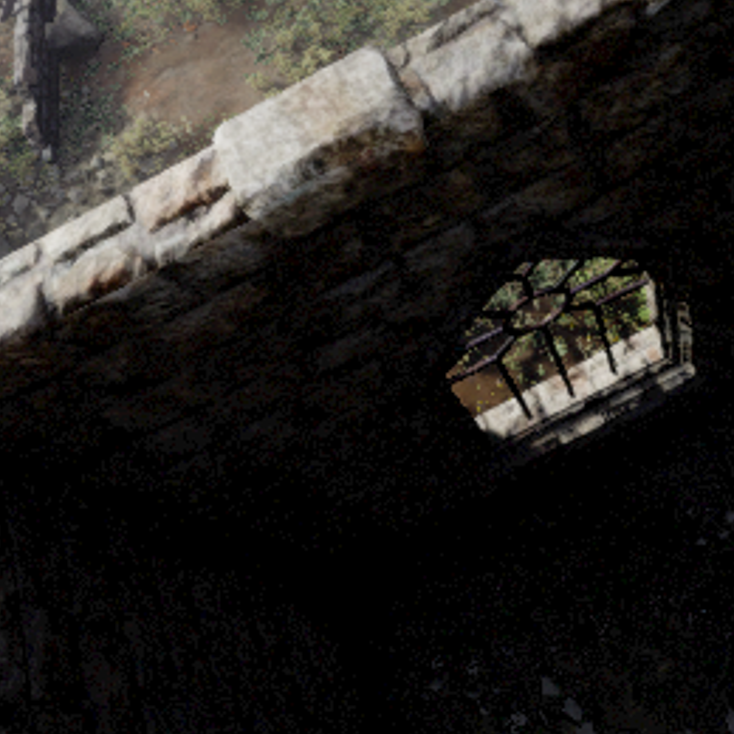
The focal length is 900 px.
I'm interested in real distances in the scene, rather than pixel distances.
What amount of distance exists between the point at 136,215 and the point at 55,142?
28.2 feet

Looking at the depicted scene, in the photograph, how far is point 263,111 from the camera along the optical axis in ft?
11.2

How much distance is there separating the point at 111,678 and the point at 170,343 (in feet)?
5.27

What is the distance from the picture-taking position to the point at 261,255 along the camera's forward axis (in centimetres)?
363

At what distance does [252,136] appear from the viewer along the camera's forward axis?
3.40 meters

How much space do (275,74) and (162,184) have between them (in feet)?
26.8

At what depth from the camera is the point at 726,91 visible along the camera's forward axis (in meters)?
3.84

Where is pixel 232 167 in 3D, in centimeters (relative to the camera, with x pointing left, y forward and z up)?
(51, 337, 78)

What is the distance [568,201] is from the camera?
13.6ft

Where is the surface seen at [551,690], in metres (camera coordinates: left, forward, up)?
(-1.42, 7.55, -2.35)

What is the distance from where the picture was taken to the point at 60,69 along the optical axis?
11.7 metres

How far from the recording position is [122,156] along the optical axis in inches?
424

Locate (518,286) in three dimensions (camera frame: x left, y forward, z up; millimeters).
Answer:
(-1526, 9127, 883)

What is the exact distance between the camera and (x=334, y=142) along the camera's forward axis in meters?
3.27

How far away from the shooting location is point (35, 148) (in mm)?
11014
